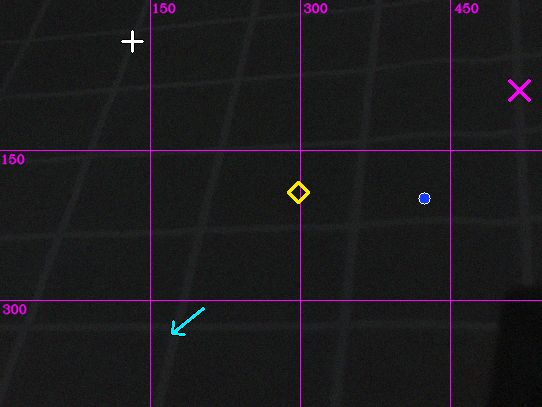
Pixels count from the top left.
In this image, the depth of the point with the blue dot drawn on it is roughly 12.8 inches.
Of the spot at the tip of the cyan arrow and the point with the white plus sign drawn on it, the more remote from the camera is the point with the white plus sign drawn on it.
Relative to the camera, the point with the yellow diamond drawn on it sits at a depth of 13.3 inches.
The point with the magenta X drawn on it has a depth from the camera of 13.9 inches.
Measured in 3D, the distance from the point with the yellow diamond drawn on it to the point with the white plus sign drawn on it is 4.6 inches.
